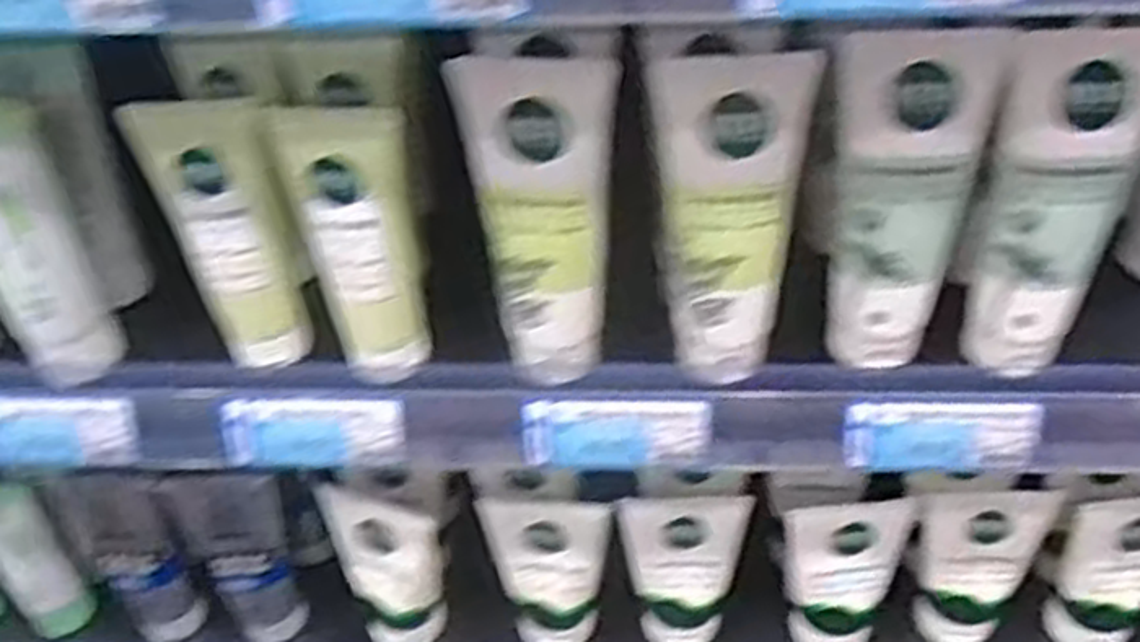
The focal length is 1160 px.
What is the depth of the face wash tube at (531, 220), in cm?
48.9
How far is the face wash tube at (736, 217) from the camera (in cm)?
48.0
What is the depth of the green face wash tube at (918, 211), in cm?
47.2
